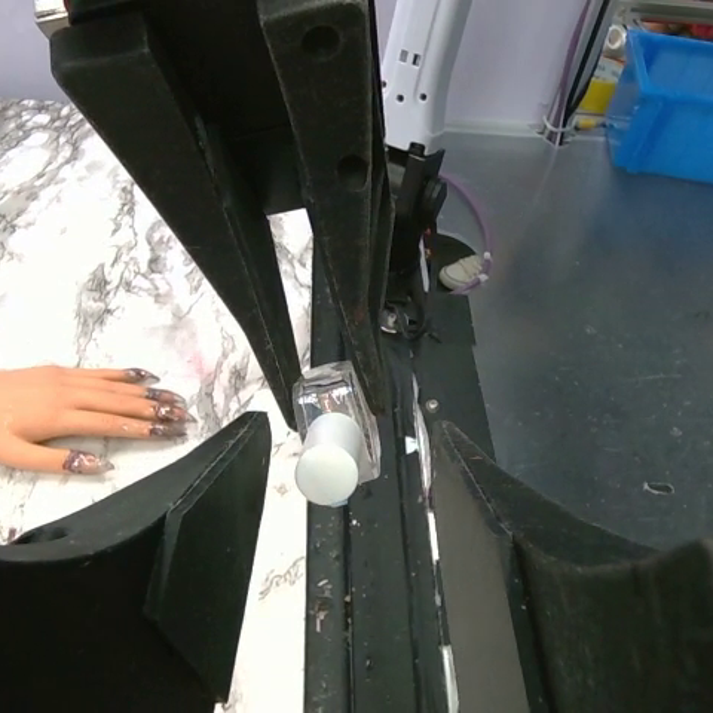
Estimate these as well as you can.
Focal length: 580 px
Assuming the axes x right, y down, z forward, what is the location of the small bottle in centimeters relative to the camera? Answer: -0.8, 1.7, 15.3
